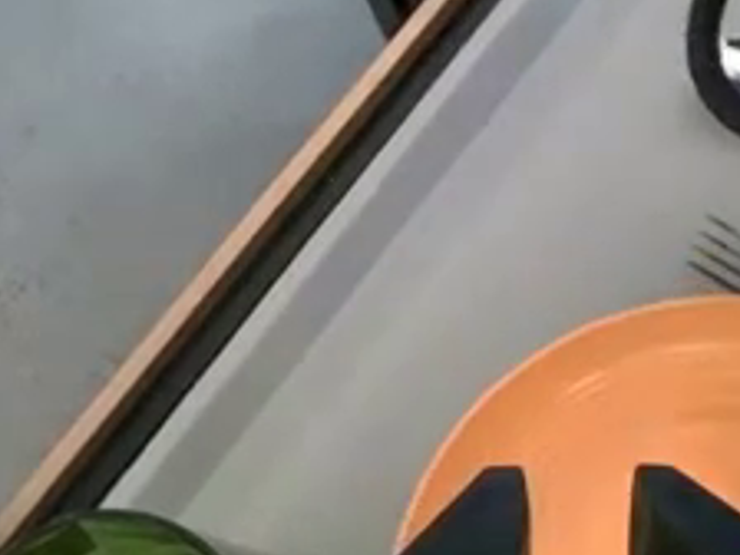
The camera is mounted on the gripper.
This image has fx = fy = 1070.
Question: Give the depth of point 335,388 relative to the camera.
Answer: From the lens, point 335,388 is about 45.6 centimeters away.

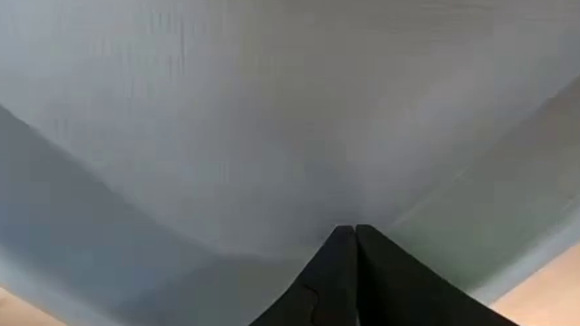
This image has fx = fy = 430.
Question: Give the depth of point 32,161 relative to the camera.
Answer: From the lens, point 32,161 is about 10.5 centimeters away.

